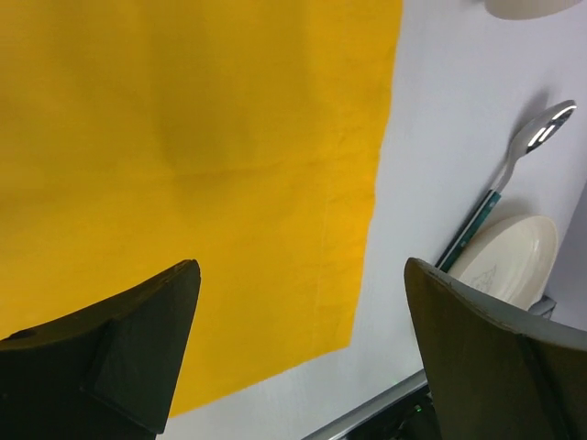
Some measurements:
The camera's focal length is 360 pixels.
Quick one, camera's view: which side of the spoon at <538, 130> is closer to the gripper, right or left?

left

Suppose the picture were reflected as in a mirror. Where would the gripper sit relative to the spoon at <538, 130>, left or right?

right

